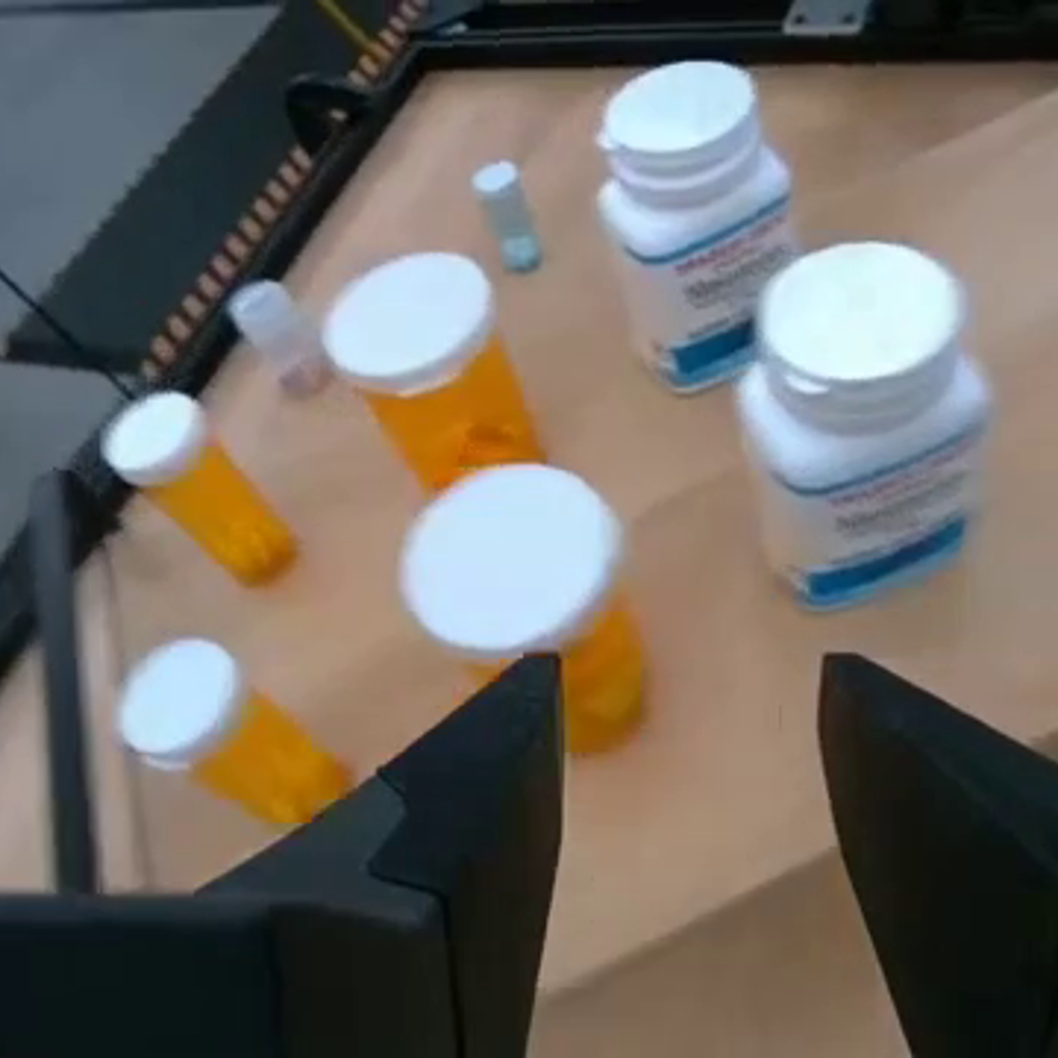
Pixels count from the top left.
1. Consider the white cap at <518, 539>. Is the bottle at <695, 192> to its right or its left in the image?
right
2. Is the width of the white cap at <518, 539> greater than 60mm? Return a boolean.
false
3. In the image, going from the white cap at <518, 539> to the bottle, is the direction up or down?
up
